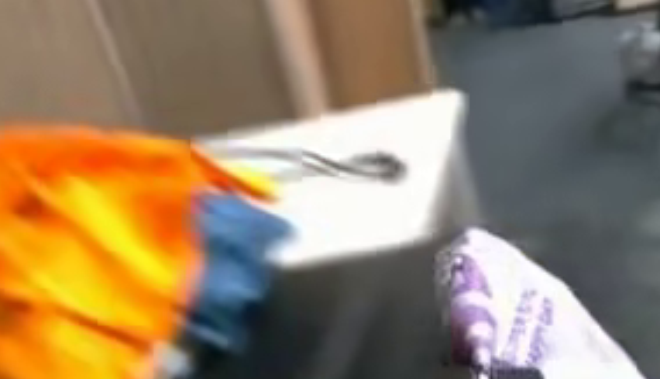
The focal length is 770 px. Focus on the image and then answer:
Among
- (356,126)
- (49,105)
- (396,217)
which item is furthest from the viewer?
(49,105)

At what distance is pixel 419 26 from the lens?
1998mm

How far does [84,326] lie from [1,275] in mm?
71

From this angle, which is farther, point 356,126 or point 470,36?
point 470,36

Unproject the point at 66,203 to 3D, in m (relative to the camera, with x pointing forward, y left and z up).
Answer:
(0.601, 0.191, -0.010)

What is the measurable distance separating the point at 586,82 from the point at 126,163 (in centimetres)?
385.0

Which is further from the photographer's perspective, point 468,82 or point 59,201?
point 468,82

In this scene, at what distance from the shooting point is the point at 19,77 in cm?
218.0

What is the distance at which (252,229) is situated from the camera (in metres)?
0.643

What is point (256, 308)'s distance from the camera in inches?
24.83

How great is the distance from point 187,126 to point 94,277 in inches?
62.57

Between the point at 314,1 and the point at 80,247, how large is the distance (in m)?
1.834

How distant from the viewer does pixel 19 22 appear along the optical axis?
2.126 m

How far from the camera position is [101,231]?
0.592 m

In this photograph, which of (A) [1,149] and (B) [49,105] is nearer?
(A) [1,149]

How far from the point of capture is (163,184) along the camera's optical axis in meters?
0.623

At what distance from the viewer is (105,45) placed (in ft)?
7.000

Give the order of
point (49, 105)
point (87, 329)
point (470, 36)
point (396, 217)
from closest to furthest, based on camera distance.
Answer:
point (87, 329) → point (396, 217) → point (49, 105) → point (470, 36)

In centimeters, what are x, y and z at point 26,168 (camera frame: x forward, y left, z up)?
(64.6, 23.5, 1.6)

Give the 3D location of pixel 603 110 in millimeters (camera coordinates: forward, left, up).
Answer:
(3580, -1334, 388)

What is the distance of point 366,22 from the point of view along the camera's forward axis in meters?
2.161

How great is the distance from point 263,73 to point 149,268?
1.421 metres

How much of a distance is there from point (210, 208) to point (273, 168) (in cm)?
39.3
